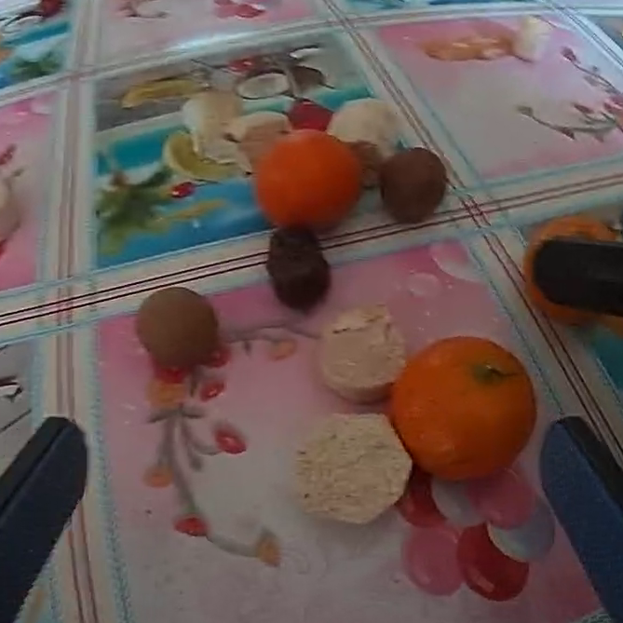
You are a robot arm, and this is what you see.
Measuring x from the photo's centre, increasing to the right, is the brown kiwi's horizontal error negative or positive?
positive
Because of the brown kiwi, which side of the frame is the safe lane, left or right?
left
